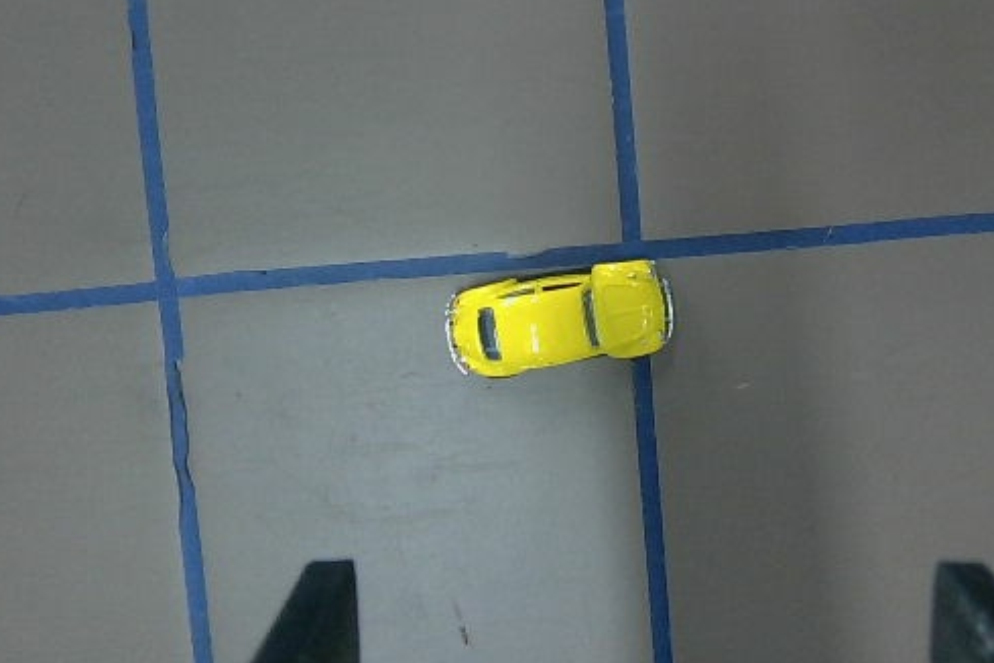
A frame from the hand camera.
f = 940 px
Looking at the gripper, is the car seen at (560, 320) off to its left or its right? Left
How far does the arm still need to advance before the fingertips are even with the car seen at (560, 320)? About 284 millimetres
